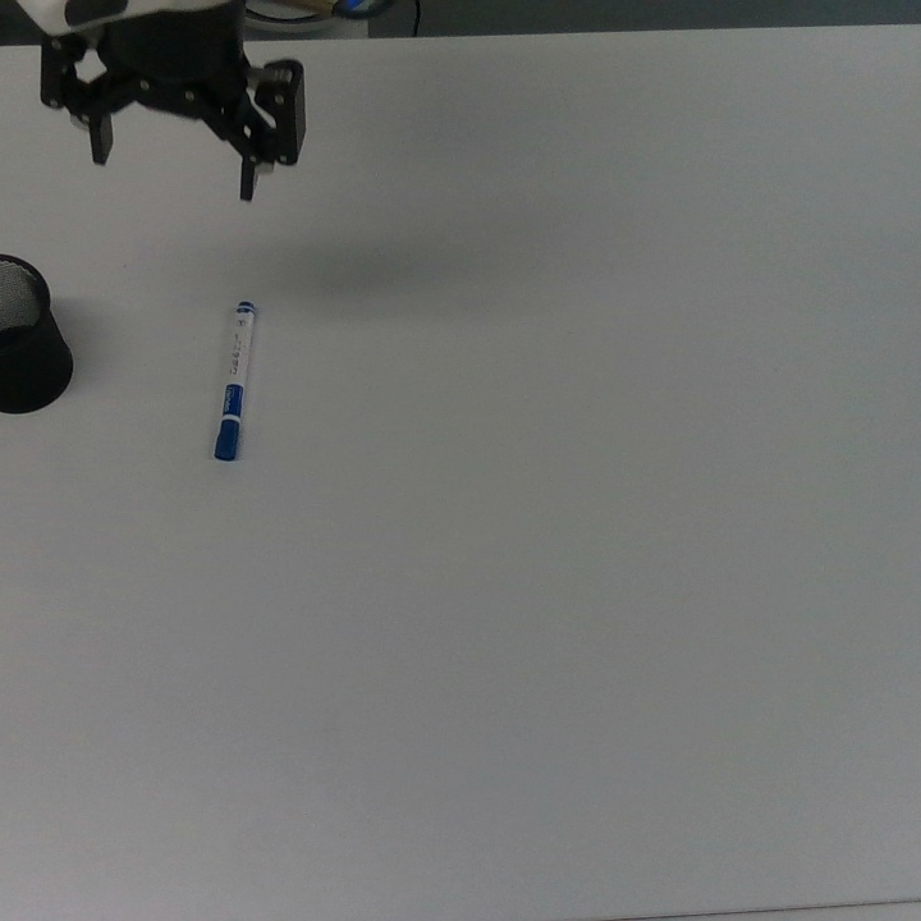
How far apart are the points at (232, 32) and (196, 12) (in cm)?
3.4
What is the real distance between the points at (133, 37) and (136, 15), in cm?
1.5
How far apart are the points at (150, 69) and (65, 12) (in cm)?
7.5
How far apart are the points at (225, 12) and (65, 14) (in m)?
0.089
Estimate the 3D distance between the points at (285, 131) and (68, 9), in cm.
15.7
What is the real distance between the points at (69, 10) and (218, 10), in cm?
8.0
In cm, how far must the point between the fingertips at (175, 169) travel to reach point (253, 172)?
5.7
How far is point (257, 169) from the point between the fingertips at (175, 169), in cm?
6.0
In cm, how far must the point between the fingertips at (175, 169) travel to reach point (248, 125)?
6.4
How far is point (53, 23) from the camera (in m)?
0.523
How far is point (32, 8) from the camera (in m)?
0.511
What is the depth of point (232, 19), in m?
0.585
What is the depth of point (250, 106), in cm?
66.6
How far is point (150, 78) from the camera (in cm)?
62.7
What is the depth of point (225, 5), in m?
0.573
